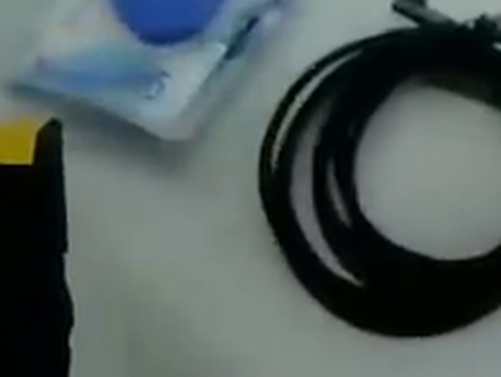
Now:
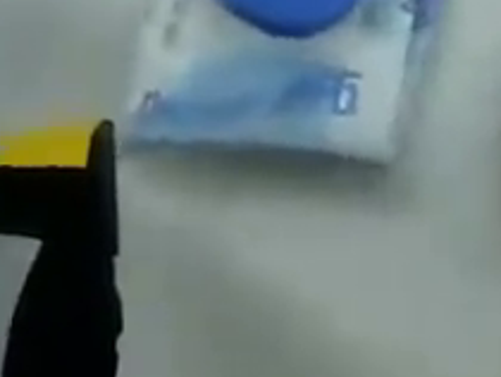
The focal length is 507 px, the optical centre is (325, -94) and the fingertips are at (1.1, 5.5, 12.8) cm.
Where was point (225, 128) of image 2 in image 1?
[76, 90]
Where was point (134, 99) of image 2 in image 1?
[29, 58]
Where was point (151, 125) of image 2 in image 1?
[33, 78]
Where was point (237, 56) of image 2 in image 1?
[107, 45]
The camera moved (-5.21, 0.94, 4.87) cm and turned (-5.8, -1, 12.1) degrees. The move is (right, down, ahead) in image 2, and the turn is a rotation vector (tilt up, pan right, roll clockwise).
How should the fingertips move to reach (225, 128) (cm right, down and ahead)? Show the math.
Match in image 1: (76, 90)
Lens distortion: too large to triangulate
Depth by eye ≈ 13.9 cm
Right of the camera ≈ -3.0 cm
Down from the camera ≈ 6.6 cm
Offset = (right, down, depth) - fingertips = (-3.0, 6.6, 13.9) - (1.1, 5.5, 12.8) = (-4.1, 1.1, 1.1) cm
Would the fingertips close on that exact spot? maybe
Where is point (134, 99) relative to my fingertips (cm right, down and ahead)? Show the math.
Match in image 1: (29, 58)
Lens distortion: too large to triangulate
Depth by eye ≈ 17.0 cm
Right of the camera ≈ -7.1 cm
Down from the camera ≈ 7.2 cm
Offset = (right, down, depth) - fingertips = (-7.1, 7.2, 17.0) - (1.1, 5.5, 12.8) = (-8.2, 1.7, 4.2) cm
Would the fingertips close on that exact spot? no
